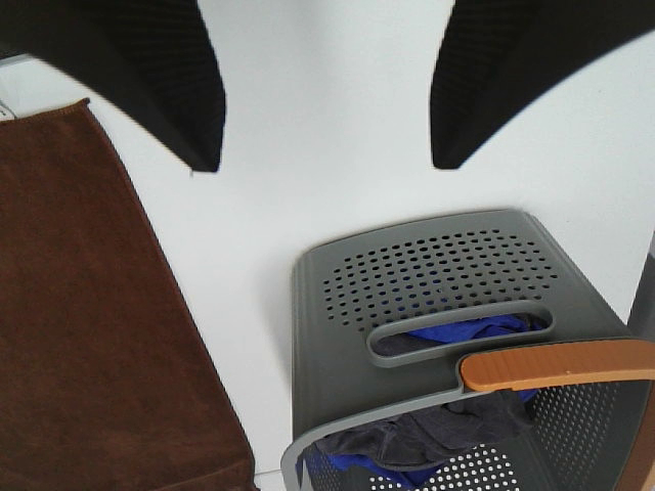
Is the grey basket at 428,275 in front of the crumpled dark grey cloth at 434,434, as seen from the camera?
yes

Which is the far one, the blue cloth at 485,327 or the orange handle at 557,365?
the blue cloth

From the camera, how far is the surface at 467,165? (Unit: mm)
roughly 413 millimetres

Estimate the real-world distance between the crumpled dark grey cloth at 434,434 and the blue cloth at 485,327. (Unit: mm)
roughly 149 millimetres

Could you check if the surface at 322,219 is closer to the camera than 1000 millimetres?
yes

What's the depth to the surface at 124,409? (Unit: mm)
roughly 573 millimetres

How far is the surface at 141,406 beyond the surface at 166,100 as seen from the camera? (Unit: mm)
roughly 486 millimetres

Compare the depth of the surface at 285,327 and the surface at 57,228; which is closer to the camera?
the surface at 57,228

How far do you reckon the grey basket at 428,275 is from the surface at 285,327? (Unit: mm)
roughly 189 millimetres

